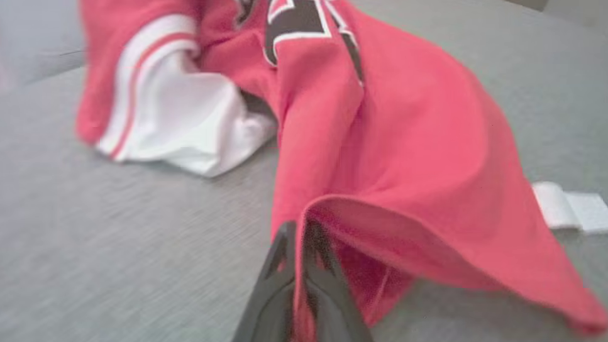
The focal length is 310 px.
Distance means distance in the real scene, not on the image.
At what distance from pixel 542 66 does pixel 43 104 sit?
43.1cm

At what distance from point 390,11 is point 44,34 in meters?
0.50

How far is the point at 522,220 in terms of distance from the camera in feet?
0.51

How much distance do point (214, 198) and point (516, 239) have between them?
0.15 meters

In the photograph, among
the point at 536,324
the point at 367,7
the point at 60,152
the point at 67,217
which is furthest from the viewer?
the point at 367,7

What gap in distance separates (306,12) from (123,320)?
0.531 ft

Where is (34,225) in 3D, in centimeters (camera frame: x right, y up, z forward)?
(-13.8, -2.7, 15.0)

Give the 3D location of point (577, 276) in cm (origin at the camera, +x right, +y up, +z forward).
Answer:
(13.5, -5.1, 14.2)

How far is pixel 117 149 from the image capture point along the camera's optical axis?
183 mm

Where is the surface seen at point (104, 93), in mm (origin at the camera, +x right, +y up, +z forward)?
(-115, 45, 179)

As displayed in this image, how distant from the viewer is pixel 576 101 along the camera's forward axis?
0.852 ft

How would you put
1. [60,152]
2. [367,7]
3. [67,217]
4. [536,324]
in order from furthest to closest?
[367,7], [60,152], [67,217], [536,324]

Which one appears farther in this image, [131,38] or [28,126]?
[28,126]

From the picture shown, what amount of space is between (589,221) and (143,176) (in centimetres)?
26.0

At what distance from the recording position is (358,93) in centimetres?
15.1

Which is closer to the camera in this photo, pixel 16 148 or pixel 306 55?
pixel 306 55

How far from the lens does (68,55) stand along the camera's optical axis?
43.7cm

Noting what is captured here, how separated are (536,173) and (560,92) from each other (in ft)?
0.40

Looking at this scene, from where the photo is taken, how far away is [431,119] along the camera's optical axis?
161 mm

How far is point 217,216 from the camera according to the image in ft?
0.51

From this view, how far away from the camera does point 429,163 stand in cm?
14.7

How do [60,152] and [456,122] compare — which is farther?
[60,152]

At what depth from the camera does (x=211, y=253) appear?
5.52 inches
